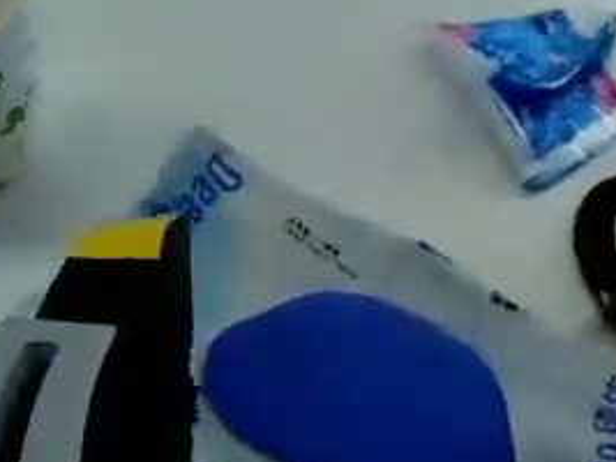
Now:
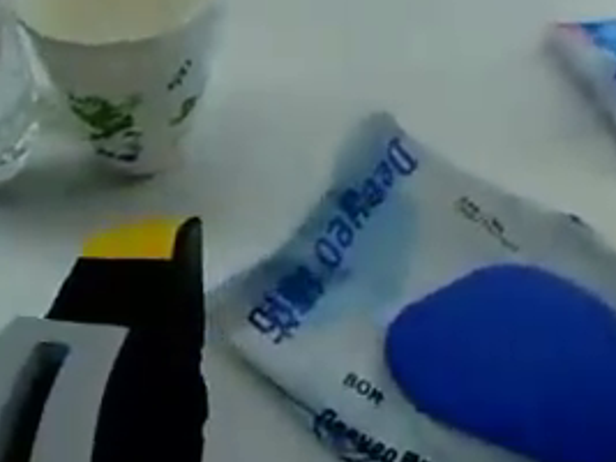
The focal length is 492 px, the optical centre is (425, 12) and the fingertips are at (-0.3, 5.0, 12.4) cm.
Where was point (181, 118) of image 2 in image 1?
[10, 129]
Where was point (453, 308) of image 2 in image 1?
[277, 335]
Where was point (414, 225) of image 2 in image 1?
[239, 245]
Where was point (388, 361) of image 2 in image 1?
[206, 386]
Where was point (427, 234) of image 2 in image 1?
[253, 255]
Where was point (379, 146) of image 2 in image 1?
[197, 161]
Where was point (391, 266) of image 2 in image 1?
[212, 287]
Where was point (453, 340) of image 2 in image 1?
[278, 370]
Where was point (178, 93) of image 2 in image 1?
out of view
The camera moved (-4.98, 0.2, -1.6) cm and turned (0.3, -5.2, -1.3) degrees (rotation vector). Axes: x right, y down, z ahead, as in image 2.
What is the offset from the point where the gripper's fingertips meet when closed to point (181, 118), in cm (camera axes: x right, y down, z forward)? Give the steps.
Same point in image 1: (10, 129)
Lens distortion: too large to triangulate
Depth ≈ 15.0 cm
Right of the camera ≈ -8.4 cm
Down from the camera ≈ 3.6 cm
From the fingertips = (right, down, depth) - fingertips = (-8.4, 3.6, 15.0) - (-0.3, 5.0, 12.4) = (-8.1, -1.4, 2.6) cm
Is that point where the fingertips would close? no
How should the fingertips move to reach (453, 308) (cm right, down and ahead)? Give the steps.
Same point in image 1: (277, 335)
Lens distortion: too large to triangulate
Depth ≈ 14.9 cm
Right of the camera ≈ 1.0 cm
Down from the camera ≈ 10.3 cm
From the fingertips = (right, down, depth) - fingertips = (1.0, 10.3, 14.9) - (-0.3, 5.0, 12.4) = (1.3, 5.3, 2.5) cm
Is that point where the fingertips would close? no
